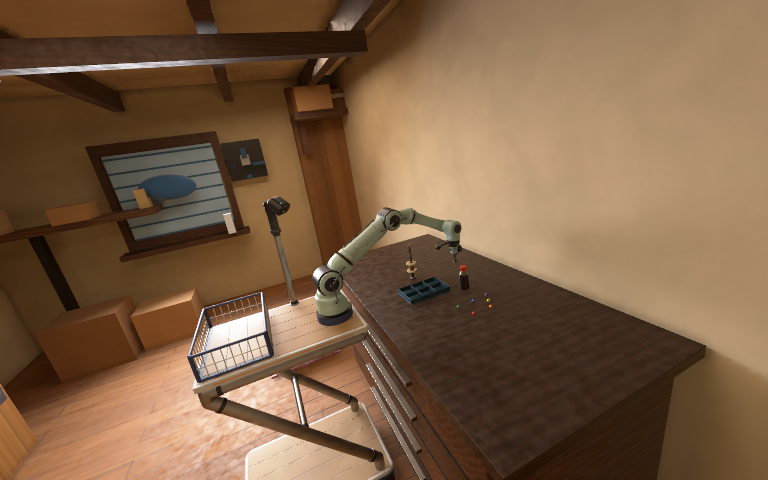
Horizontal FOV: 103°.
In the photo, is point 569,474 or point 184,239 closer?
point 569,474

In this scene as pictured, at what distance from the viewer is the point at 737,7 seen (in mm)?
818

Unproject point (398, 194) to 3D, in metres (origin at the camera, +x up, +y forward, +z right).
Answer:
(0.452, 3.074, 0.144)

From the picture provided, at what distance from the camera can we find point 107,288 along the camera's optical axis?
3672 millimetres

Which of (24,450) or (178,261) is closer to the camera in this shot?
(24,450)

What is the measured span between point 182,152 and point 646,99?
4098mm

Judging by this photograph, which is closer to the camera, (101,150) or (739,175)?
(739,175)

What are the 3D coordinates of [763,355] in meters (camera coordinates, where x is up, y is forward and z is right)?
(-0.352, 0.942, 1.155)

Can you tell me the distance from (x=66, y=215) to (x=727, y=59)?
4.54m

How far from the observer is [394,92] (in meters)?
2.63

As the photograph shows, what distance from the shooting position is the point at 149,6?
69.91 inches

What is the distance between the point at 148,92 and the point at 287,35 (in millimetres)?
2646

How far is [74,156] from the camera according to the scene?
3.29 meters

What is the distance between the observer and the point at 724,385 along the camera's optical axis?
1.05 m

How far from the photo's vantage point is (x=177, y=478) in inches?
73.15

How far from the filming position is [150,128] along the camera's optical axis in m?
3.49

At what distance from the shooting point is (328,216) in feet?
14.18

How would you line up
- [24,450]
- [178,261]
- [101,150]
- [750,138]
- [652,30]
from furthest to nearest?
[178,261], [101,150], [24,450], [652,30], [750,138]

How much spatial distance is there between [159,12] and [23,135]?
2.61 metres

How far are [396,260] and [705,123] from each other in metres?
1.65

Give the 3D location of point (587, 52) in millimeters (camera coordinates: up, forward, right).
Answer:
(713, 1177, 774)

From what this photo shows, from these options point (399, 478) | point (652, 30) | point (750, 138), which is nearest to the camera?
point (750, 138)

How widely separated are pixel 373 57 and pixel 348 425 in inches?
115.86
